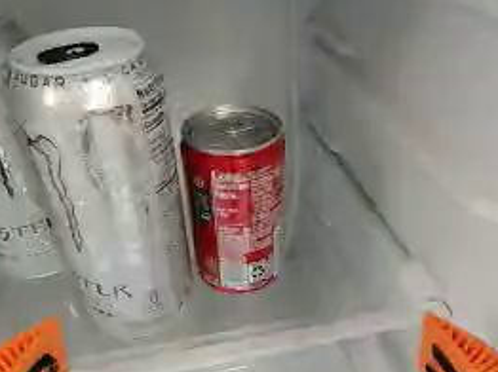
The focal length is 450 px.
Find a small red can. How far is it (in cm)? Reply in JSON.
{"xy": [230, 143], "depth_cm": 23.3}
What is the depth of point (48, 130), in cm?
18.0
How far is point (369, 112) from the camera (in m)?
0.330
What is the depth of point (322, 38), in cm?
39.2
